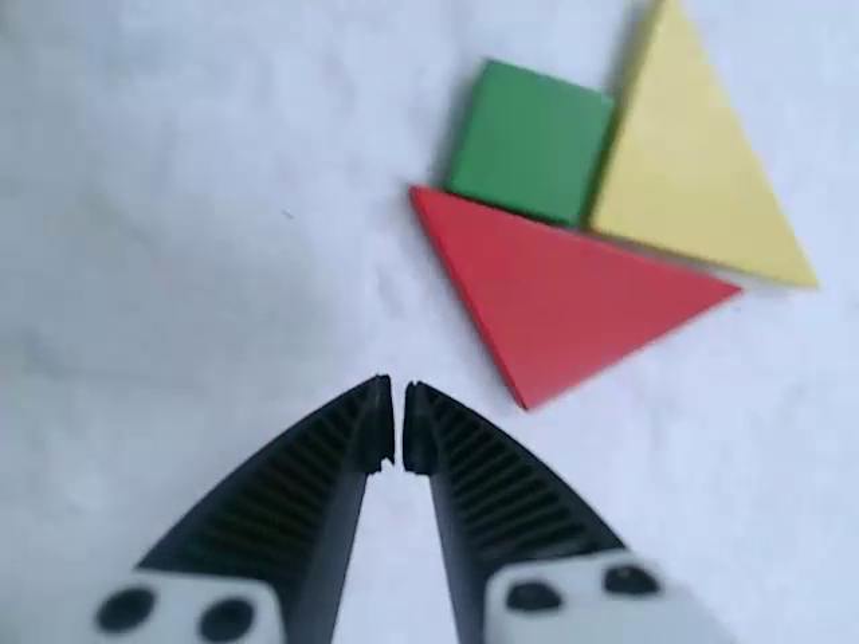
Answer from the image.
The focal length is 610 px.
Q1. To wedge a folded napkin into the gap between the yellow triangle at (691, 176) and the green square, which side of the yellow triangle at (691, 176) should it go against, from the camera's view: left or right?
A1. left

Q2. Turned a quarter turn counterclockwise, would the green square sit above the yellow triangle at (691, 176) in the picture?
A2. no

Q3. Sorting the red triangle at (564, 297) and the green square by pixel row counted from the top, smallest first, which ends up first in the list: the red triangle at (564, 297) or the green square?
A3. the green square

